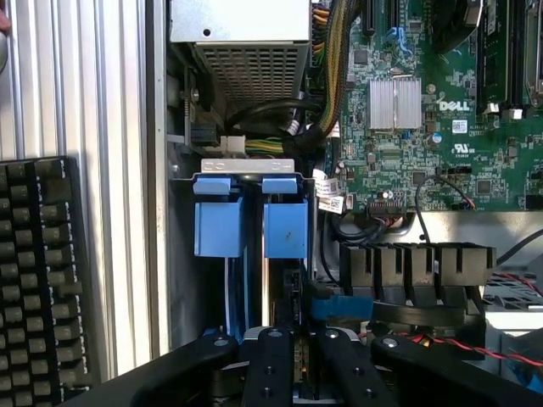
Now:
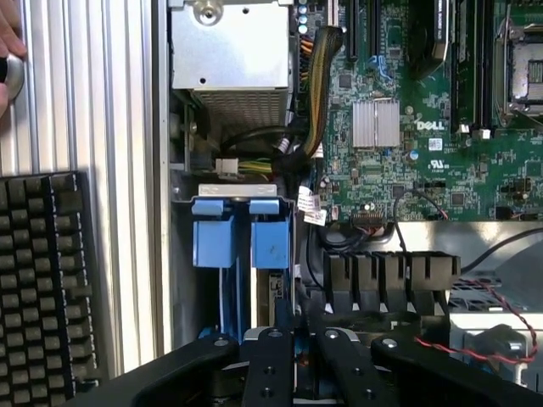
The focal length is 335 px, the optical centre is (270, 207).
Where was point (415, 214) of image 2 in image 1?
[437, 204]
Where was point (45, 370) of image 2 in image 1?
[30, 376]
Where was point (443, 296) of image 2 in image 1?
[477, 292]
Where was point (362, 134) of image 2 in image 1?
[380, 115]
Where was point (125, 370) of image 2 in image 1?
[119, 373]
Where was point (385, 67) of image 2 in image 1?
[405, 41]
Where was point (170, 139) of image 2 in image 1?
[168, 106]
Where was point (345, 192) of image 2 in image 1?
[361, 179]
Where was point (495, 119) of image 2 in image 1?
[526, 98]
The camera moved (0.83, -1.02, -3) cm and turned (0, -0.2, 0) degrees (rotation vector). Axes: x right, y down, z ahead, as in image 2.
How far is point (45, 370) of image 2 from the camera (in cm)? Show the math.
Same point in image 1: (30, 376)
Lens distortion: small
Corrected for the turn = (30, 376) rotated by (0, 0.2, 0) degrees = (32, 376)
Parallax in x = 32 - 45 = -13 px
Pixels from centre = 32 - 270 = -238 px
Depth = (focal length * move right - pixels from centre * move ahead) / parallax = (335 * 0.83 - (-238) * (-3)) / (-13) = (278.05 - 714) / (-13) = -435.95 / (-13) = 33.5 cm
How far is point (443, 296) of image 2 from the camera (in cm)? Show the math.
Same point in image 1: (477, 292)
Lens distortion: small
Corrected for the turn = (477, 292) rotated by (0, 0.2, 0) degrees = (479, 292)
Parallax in x = 479 - 443 = 36 px
Pixels from centre = 479 - 270 = 209 px
Depth = (focal length * move right - pixels from centre * move ahead) / parallax = (335 * 0.83 - 209 * (-3)) / 36 = (278.05 - (-627)) / 36 = 905.05 / 36 = 25.1 cm
